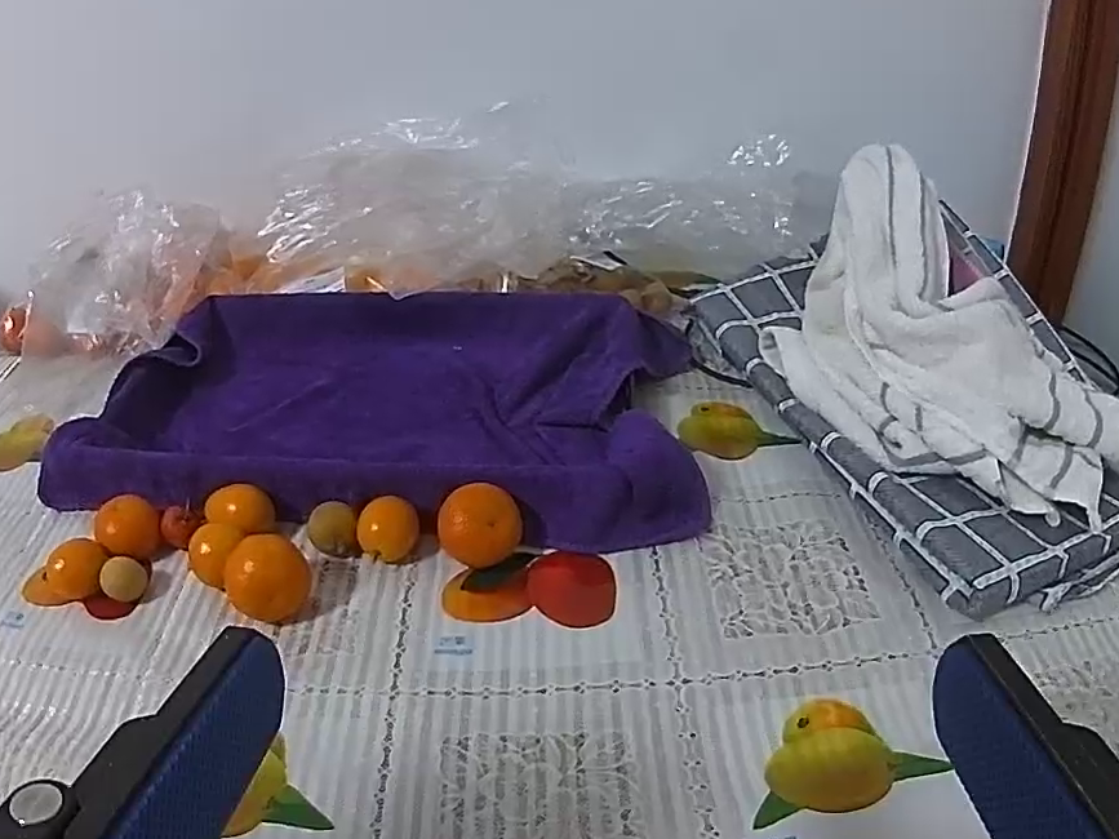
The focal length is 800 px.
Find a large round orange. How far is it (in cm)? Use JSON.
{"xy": [480, 522], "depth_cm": 37.6}
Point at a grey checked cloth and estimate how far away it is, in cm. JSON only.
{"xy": [990, 556], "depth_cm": 35.4}
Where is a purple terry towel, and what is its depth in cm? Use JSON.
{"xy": [309, 399], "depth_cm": 50.4}
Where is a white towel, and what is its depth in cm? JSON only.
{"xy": [932, 376], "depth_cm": 41.9}
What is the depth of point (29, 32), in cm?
52.3
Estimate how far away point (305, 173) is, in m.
0.61
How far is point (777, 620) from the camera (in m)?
0.36
